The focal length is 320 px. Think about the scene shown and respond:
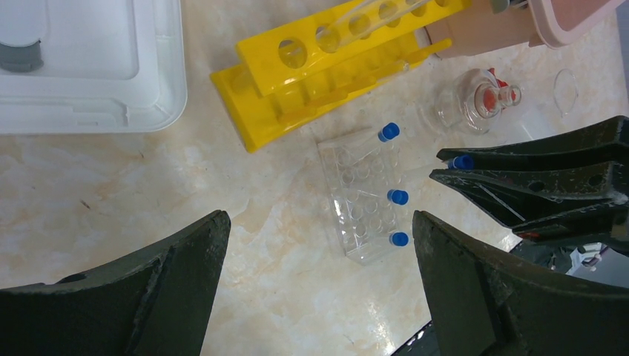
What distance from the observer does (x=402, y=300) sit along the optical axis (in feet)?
1.319

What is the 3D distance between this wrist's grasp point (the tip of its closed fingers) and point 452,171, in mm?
155

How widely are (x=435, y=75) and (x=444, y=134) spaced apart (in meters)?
0.077

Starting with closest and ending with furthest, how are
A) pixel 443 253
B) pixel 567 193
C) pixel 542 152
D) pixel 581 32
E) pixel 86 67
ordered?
pixel 443 253 < pixel 567 193 < pixel 542 152 < pixel 86 67 < pixel 581 32

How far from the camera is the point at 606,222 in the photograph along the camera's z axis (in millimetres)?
197

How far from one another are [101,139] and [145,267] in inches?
8.65

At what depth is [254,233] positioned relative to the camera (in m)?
0.312

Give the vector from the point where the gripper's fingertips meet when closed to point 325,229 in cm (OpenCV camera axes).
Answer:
(0.7, 3.6, 19.8)

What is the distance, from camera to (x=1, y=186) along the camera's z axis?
0.227 meters

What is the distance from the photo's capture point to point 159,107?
260mm

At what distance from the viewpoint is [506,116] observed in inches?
16.37

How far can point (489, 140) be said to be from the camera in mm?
452

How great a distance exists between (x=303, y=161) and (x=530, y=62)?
415 mm

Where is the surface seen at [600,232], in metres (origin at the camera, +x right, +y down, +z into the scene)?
(0.175, 0.034, 0.198)

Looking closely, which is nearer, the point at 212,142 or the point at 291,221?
the point at 212,142

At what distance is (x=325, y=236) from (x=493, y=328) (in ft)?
0.894

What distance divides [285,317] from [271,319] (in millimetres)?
14

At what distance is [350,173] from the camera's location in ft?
1.168

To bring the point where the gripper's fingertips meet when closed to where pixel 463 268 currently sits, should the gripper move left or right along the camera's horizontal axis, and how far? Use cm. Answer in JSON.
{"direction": "right", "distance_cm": 4.3}

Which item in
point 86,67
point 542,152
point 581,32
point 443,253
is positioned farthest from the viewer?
point 581,32

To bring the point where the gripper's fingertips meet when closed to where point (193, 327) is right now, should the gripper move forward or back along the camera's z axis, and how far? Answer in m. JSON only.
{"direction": "back", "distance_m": 0.041}

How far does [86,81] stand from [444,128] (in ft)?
1.258

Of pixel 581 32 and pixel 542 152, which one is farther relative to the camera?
pixel 581 32

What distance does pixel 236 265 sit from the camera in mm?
306

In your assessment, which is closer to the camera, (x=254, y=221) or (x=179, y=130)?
(x=179, y=130)

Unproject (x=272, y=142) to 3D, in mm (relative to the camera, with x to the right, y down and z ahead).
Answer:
(-46, -35, 315)

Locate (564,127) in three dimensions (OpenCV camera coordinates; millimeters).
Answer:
(423, -86, 547)
